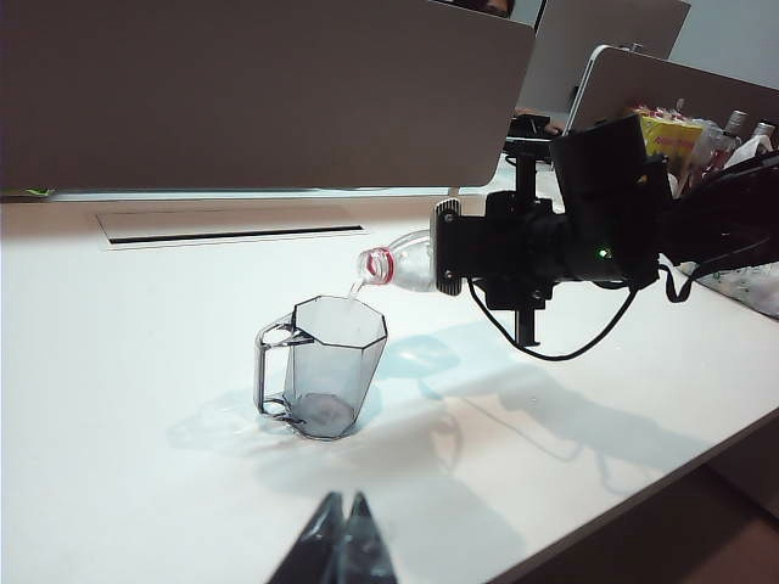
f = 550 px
What is the current distance between the fingertips and the bottle at 402,264, in centimeters?
=> roughly 40.6 centimeters
